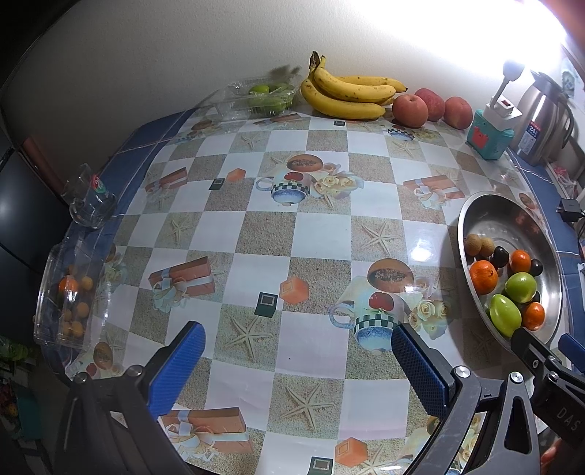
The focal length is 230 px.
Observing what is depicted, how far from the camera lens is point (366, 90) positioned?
0.32m

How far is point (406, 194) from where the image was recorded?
0.27 m

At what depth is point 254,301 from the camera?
0.23 meters

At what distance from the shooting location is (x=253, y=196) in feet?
0.97

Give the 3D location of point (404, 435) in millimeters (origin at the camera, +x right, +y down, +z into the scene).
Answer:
(104, 171, 146)

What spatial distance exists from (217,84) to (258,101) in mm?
199

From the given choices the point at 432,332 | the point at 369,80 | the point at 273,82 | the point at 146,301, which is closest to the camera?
the point at 432,332

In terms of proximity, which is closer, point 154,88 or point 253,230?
point 253,230

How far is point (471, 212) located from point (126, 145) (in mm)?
818

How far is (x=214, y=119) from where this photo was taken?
423mm

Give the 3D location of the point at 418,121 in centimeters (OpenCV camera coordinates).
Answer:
(23.4, -25.9, 32.5)

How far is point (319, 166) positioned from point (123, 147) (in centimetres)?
60.8

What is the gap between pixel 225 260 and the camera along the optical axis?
25.4 cm

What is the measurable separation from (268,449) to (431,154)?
0.47 metres

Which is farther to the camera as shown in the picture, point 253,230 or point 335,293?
point 253,230

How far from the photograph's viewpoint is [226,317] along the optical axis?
0.22 meters

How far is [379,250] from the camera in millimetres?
242
